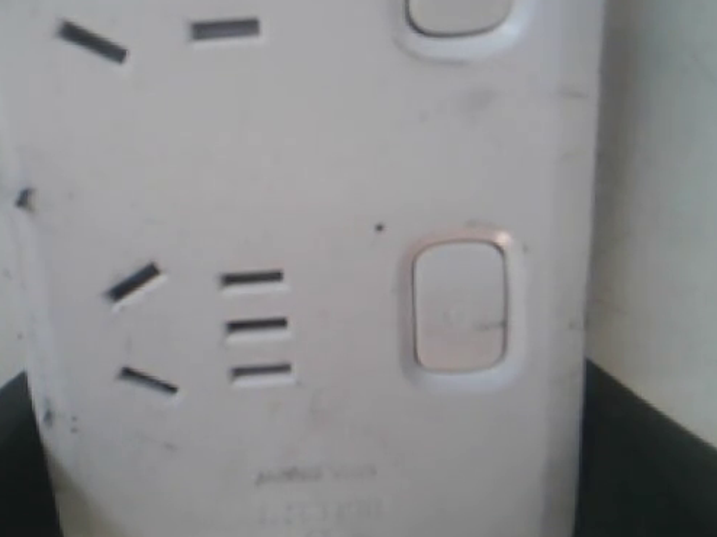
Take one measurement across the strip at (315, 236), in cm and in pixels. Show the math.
Actual size ≈ 6.0 cm
Endpoints: (7, 236), (591, 236)
Size in pixels = 591 − 7 = 584 px
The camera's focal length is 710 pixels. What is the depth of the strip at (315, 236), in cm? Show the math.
Depth = focal length × actual size / size in pixels = 710 × 6.0 / 584 = 7.3 cm
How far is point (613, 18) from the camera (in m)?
0.102
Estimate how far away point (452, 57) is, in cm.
6.8
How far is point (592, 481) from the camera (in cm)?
8.7
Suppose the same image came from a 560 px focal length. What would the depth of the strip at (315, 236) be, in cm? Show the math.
Depth = focal length × actual size / size in pixels = 560 × 6.0 / 584 = 5.8 cm
